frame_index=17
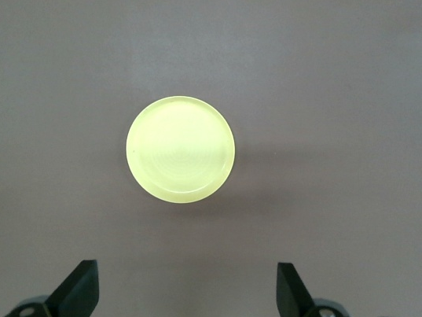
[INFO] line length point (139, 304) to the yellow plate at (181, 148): 31.2 cm
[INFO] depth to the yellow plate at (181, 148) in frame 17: 53.5 cm
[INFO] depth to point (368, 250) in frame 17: 56.3 cm
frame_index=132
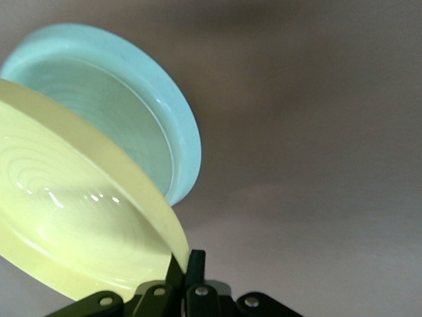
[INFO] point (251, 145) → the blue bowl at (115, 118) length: 10.1 cm
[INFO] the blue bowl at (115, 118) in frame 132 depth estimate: 21.0 cm
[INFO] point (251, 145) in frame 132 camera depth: 22.9 cm
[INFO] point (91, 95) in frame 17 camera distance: 51.7 cm
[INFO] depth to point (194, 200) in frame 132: 27.4 cm
